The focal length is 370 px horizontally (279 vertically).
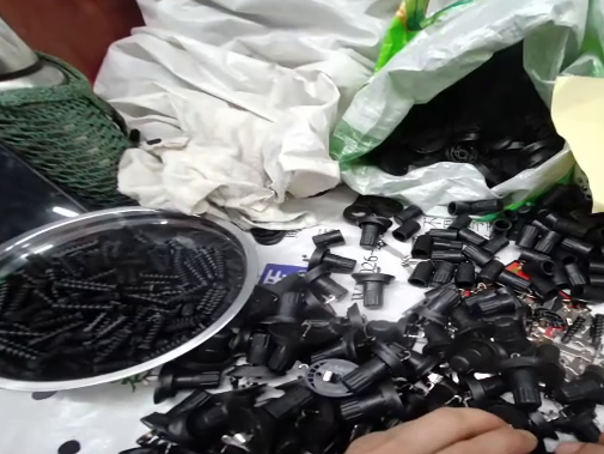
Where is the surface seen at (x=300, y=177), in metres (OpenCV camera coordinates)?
(0.004, -0.061, 0.387)

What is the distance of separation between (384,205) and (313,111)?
0.137m

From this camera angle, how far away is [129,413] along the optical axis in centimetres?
30.5

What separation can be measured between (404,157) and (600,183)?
0.699 ft

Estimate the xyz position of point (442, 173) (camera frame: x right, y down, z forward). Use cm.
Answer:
(15.1, -7.8, 39.0)

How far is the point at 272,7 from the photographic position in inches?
17.25

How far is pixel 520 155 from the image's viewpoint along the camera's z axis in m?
0.351

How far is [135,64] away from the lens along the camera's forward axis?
516 mm

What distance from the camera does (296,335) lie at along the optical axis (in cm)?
27.4

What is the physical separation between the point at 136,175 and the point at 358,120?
206 mm

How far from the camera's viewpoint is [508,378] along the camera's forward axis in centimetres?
21.5

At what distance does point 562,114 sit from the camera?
0.244m

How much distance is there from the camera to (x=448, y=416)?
14.7cm

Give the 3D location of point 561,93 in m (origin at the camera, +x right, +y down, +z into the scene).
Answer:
(0.184, -0.132, 0.244)

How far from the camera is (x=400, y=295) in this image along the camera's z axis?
1.086ft

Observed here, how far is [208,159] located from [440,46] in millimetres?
240

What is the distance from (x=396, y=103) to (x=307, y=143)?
3.67 inches
